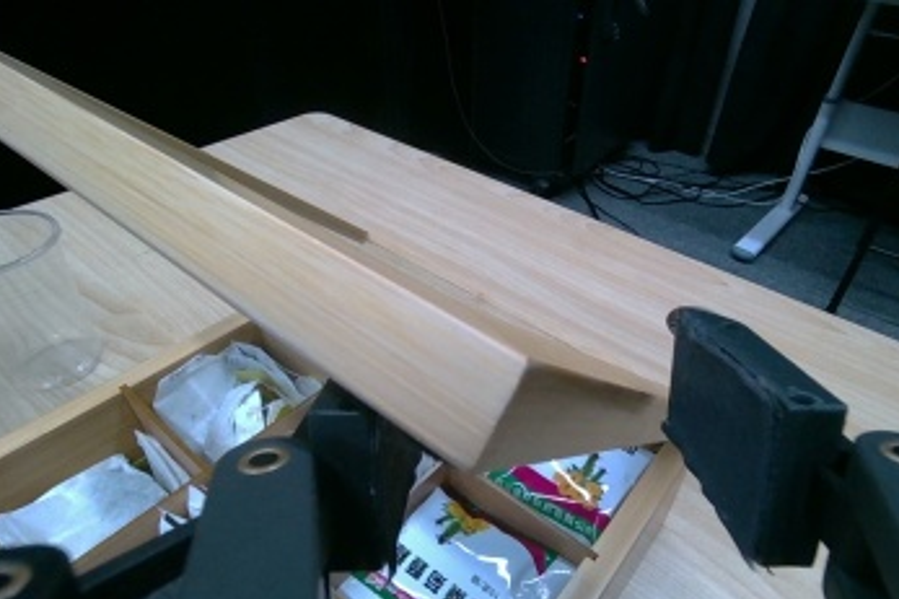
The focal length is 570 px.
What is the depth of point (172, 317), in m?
0.402
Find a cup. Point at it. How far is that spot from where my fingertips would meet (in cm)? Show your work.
Where the fingertips would meet: pixel (543, 343), depth ≈ 11.2 cm
Cup: pixel (22, 325), depth ≈ 31.5 cm
Forward = object depth − fingertip depth = 31.5 − 11.2 = 20.3 cm
Right of the fingertips ≈ -27.8 cm
Down from the fingertips ≈ 0.2 cm
Distance = √(forward² + right² + down²) = √(20.3² + (-27.8)² + 0.2²) = 34.4 cm
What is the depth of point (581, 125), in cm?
177.9
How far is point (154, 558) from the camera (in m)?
0.060
